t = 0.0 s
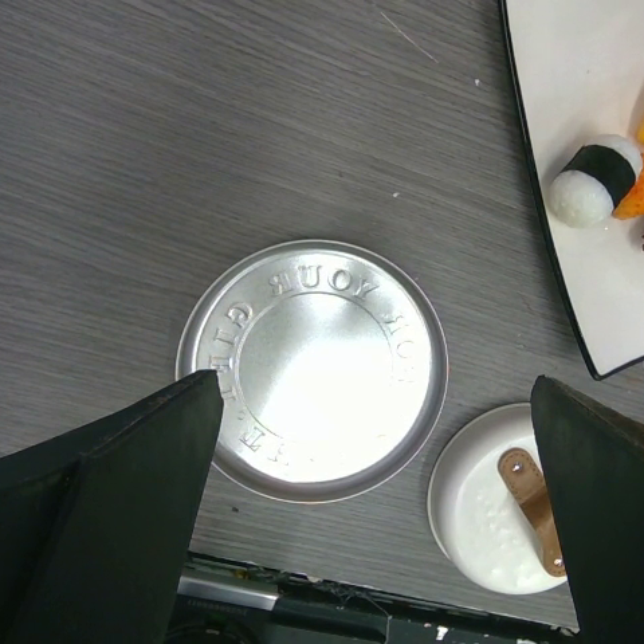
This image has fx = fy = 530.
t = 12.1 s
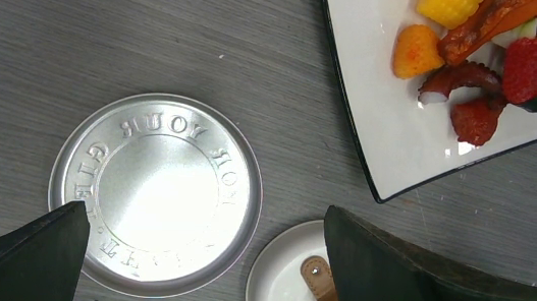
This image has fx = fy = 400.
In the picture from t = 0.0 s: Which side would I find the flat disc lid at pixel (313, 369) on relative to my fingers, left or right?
left
